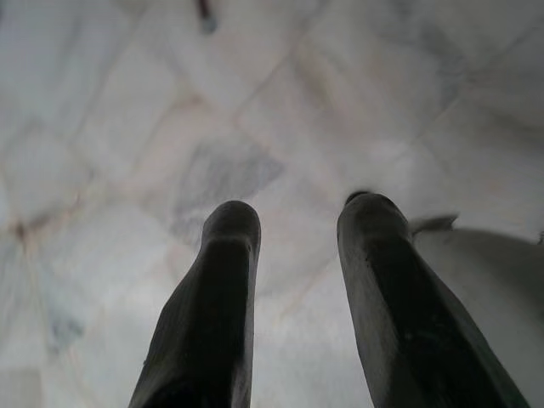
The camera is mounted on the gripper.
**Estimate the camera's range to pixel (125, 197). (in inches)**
25.1 in.

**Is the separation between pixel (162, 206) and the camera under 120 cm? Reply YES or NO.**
YES

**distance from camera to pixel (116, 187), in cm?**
Estimated at 64.0 cm.

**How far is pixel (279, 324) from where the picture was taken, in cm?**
Pixel (279, 324) sits about 62.0 cm away.

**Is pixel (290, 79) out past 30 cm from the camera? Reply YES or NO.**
YES

